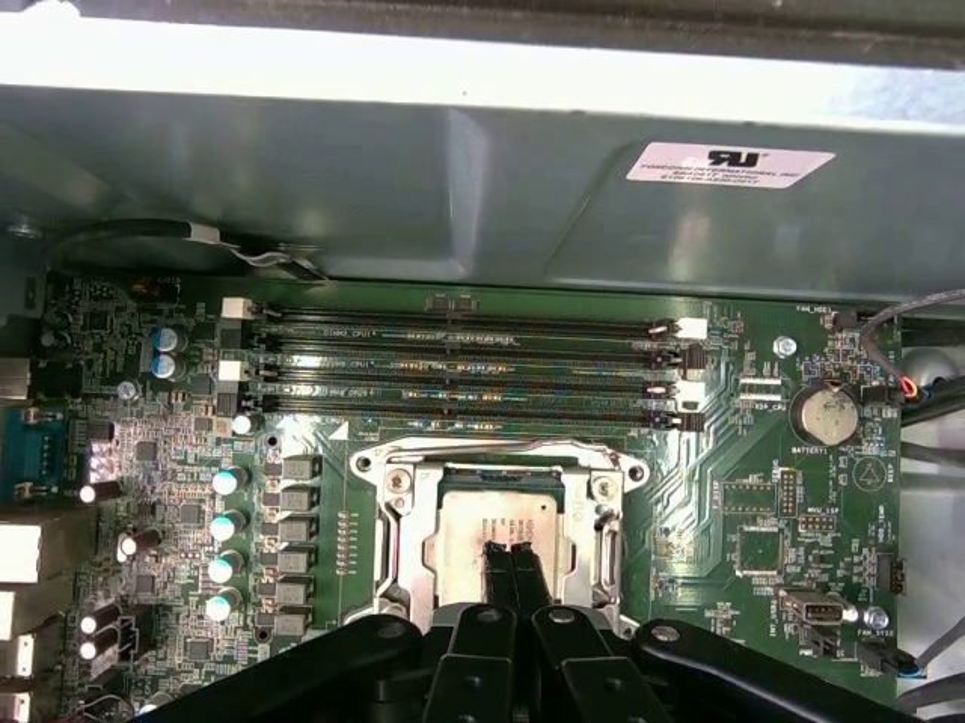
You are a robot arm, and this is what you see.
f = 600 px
The distance from the camera to the socket seen at (x=395, y=518) is 20 centimeters.
Measured in 3D, the distance from the socket seen at (x=395, y=518) to the coin battery seen at (x=824, y=408) is 15 centimeters.
